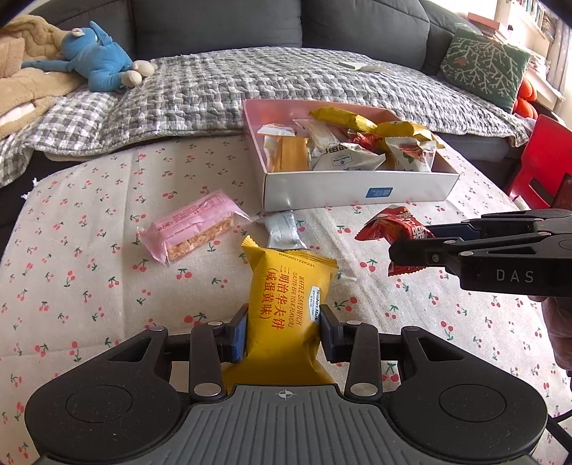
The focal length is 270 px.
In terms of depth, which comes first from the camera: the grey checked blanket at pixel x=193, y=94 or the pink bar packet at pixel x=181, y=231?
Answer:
the pink bar packet
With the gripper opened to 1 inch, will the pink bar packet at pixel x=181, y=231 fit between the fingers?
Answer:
no
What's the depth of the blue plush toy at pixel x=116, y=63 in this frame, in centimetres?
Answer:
about 43.8 centimetres
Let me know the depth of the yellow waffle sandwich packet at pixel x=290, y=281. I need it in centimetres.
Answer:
about 14.4 centimetres
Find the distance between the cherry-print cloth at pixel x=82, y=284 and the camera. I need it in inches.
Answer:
about 7.6 inches
